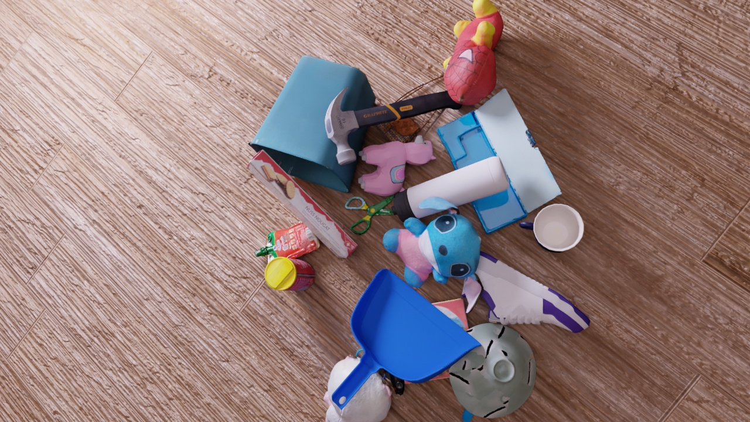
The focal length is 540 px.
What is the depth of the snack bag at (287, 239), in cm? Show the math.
Opposite edges: (255, 255), (314, 235)
Physical size across the line of sight ≈ 13.7 cm
Size in pixels = √((314 − 255)² + (255 − 235)²) = 62 px
Depth = focal length × physical size ÷ size in pixels = 540 × 13.7 ÷ 62 = 119.3 cm
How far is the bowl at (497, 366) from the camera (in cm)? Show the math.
Opposite edges: (492, 322), (492, 418)
Physical size across the line of sight ≈ 17.6 cm
Size in pixels = 418 − 322 = 96 px
Depth = focal length × physical size ÷ size in pixels = 540 × 17.6 ÷ 96 = 99.0 cm
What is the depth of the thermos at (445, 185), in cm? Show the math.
Opposite edges: (392, 208), (505, 171)
Physical size across the line of sight ≈ 23.3 cm
Size in pixels = √((505 − 392)² + (208 − 171)²) = 119 px
Depth = focal length × physical size ÷ size in pixels = 540 × 23.3 ÷ 119 = 105.7 cm
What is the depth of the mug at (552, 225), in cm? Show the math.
Opposite edges: (536, 240), (579, 214)
Physical size across the line of sight ≈ 9.6 cm
Size in pixels = √((579 − 536)² + (240 − 214)²) = 50 px
Depth = focal length × physical size ÷ size in pixels = 540 × 9.6 ÷ 50 = 103.7 cm
